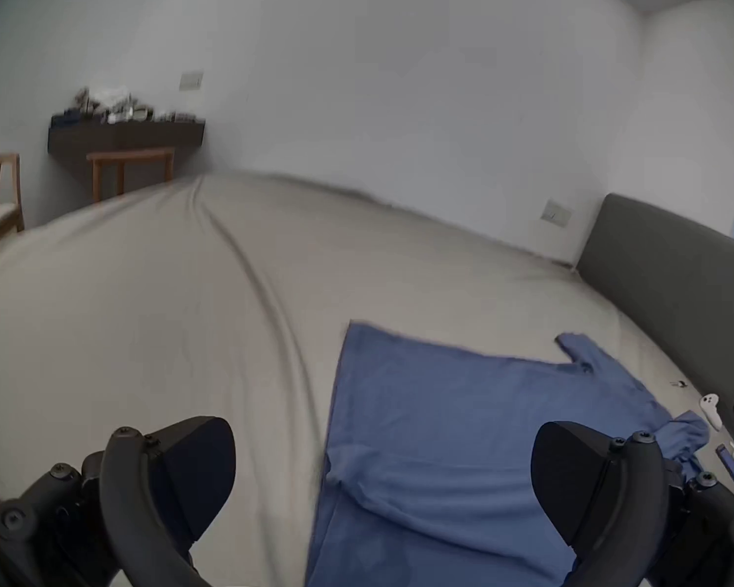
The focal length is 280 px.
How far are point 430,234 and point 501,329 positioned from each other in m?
0.717

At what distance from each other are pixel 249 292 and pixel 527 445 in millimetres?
479

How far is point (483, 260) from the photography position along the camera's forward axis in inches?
41.57

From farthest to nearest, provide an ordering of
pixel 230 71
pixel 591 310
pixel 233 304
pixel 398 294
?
pixel 230 71 → pixel 591 310 → pixel 398 294 → pixel 233 304

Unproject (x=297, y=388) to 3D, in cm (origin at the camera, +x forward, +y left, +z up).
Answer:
(30.8, 8.2, -11.0)

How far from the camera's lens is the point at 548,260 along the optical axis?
135.6 centimetres

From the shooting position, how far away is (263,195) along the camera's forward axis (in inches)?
41.84

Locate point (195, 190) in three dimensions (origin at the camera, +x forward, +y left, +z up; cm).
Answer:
(92.2, 67.8, 39.4)

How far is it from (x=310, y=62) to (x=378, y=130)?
0.510 meters

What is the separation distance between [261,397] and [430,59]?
1466mm

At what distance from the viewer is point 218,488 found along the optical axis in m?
0.067

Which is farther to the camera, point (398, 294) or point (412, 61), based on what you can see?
point (412, 61)

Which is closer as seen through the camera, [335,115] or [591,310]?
[591,310]

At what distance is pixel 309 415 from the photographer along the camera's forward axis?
28.0 cm

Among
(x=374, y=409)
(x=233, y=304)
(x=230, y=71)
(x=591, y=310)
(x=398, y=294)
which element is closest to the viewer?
(x=374, y=409)

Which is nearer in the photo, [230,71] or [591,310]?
[591,310]

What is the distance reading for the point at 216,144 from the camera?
1.273m

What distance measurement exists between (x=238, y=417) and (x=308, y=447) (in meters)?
0.078

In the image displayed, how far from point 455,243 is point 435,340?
828 mm

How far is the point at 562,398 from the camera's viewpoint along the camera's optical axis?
39.2 centimetres

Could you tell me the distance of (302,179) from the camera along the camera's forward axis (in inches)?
52.27

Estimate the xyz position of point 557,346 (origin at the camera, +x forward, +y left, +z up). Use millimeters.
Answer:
(565, -457, -132)

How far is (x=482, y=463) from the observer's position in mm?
263
